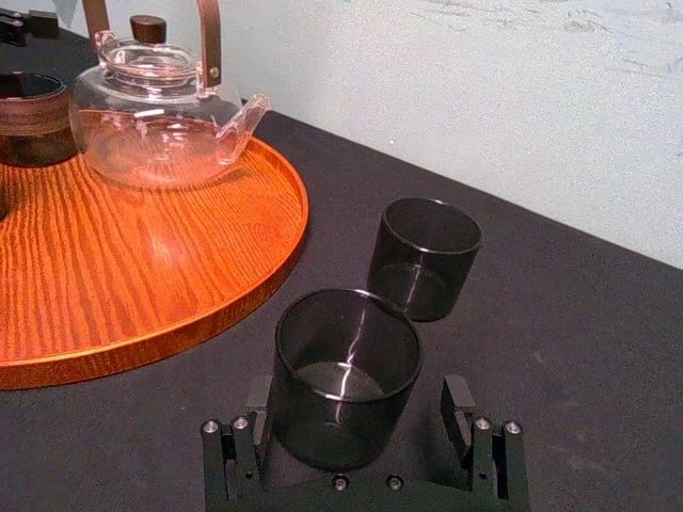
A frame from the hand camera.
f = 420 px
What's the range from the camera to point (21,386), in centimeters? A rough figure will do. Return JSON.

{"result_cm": 20}

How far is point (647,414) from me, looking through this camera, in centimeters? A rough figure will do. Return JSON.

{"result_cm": 25}

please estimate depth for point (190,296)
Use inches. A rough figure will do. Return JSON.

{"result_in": 10}

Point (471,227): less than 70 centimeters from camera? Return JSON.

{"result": true}

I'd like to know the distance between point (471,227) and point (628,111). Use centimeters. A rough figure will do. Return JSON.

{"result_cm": 21}

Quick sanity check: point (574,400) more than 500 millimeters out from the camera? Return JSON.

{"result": false}

